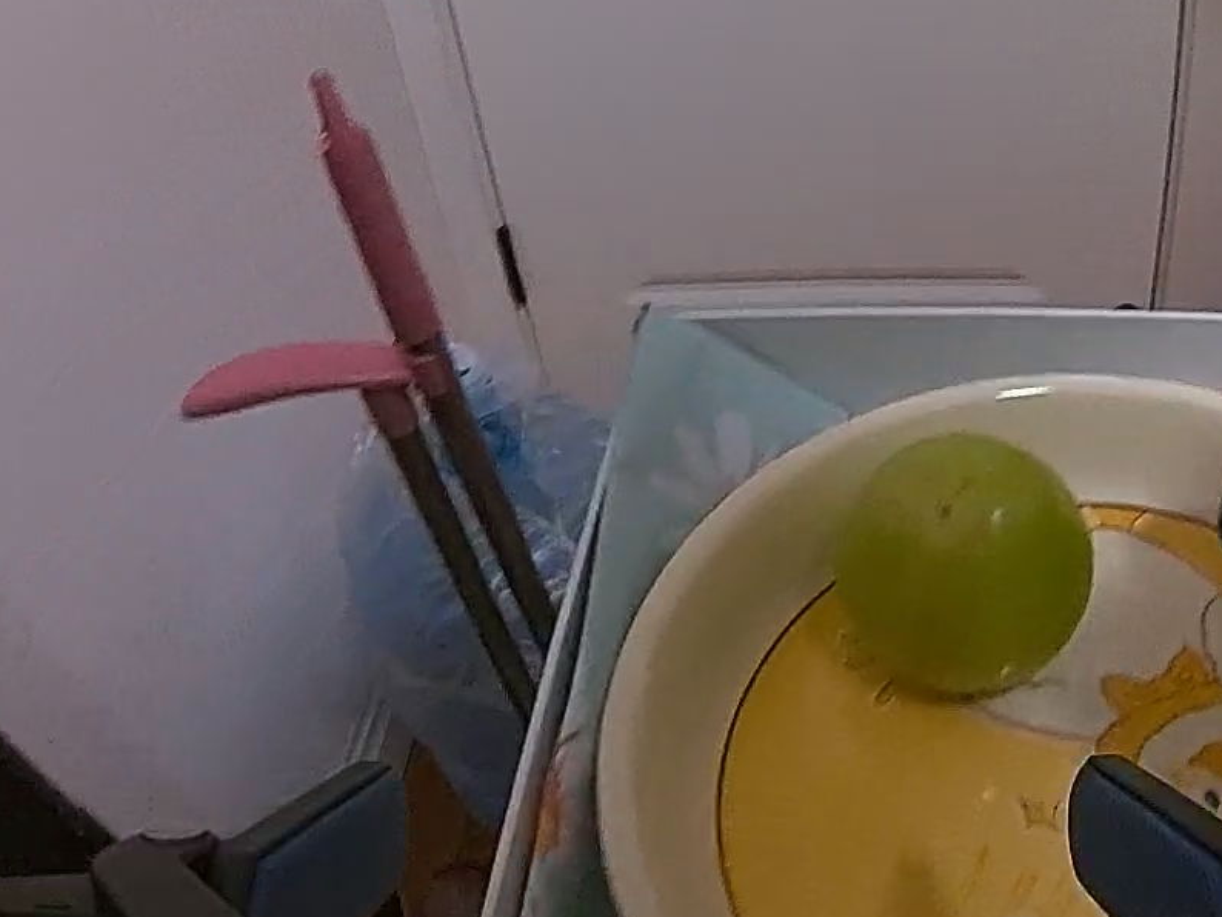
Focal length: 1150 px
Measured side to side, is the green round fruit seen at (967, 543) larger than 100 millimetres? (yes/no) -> no
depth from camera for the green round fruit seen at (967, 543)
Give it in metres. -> It's roughly 0.217 metres from the lens.
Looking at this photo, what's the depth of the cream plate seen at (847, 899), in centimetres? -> Depth: 21.3 centimetres.
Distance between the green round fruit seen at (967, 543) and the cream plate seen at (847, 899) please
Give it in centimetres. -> roughly 7.3 centimetres
